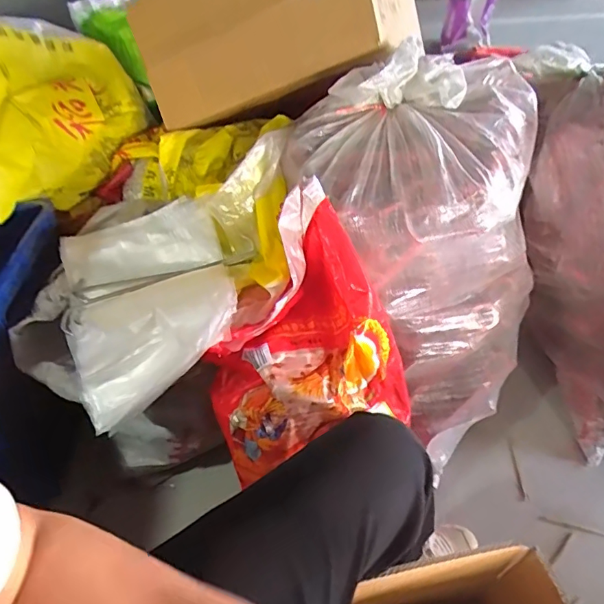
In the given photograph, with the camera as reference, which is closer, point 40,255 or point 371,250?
point 371,250

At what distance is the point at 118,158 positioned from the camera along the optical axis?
3.374 ft

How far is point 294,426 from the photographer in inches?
25.79

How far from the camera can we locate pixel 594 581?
2.675 ft

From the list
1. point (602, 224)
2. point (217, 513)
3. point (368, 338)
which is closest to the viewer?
point (217, 513)

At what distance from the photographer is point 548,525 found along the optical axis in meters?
0.878

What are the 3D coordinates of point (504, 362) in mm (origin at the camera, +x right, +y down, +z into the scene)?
(384, 116, 897)

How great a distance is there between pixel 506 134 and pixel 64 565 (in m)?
0.767

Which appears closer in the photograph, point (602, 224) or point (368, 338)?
point (368, 338)

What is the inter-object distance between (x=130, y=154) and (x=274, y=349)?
62.9 centimetres

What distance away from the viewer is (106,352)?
2.376 feet

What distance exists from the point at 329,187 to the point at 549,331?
647 mm

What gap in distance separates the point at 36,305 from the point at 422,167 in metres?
0.693

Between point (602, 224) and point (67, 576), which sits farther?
point (602, 224)

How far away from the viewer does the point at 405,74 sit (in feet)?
2.408

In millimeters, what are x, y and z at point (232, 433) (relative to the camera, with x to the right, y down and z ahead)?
(-103, 194, 691)

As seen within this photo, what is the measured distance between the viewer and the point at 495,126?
0.731m

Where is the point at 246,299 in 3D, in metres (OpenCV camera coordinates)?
(-0.087, -0.004, 0.738)

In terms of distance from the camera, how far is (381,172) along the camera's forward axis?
714mm

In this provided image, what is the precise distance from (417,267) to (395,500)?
38.0 cm

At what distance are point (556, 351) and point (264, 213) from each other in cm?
70.7

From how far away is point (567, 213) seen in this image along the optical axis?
0.838 metres

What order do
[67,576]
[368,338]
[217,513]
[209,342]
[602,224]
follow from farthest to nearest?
[602,224], [368,338], [209,342], [217,513], [67,576]
